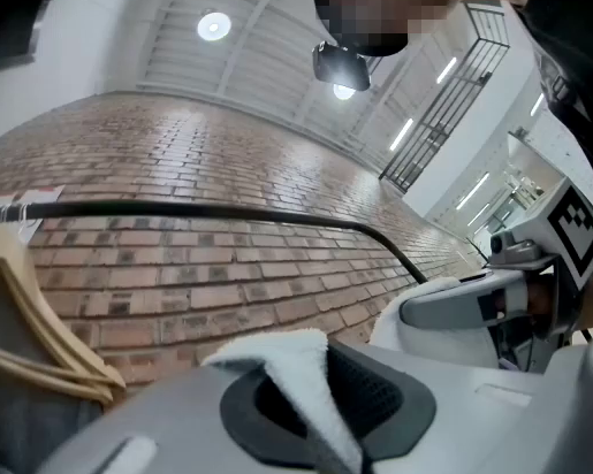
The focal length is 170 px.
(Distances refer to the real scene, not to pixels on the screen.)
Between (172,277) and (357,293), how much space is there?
535 millimetres

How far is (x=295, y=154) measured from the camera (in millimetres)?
1697

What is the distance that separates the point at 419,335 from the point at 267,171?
3.495 feet

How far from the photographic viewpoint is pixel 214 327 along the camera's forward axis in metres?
0.31

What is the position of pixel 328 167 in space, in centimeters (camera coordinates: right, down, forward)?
(35.2, -80.4, 191.7)

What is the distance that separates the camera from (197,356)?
0.26 m

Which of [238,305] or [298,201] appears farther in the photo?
[298,201]

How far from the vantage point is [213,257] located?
433mm

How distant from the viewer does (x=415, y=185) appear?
3069 millimetres

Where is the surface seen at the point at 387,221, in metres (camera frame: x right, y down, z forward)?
(0.797, -0.151, 1.406)

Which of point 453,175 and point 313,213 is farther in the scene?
point 453,175

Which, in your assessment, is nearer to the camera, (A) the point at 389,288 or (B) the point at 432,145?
(A) the point at 389,288

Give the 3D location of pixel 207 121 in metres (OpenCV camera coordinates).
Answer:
(-0.902, -1.156, 1.530)

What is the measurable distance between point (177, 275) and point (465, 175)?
14.075 feet

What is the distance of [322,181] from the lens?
1.38 m

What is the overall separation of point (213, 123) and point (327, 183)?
127.3 centimetres

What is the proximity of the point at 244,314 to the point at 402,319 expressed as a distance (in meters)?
0.32

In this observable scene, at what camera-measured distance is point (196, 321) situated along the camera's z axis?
0.30 meters

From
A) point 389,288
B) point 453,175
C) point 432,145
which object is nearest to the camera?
point 389,288

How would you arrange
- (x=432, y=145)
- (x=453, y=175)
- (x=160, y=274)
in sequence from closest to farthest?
(x=160, y=274) < (x=453, y=175) < (x=432, y=145)

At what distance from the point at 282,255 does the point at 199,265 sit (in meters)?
0.24

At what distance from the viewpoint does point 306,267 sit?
54.5 cm

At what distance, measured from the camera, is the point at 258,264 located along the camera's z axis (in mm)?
475
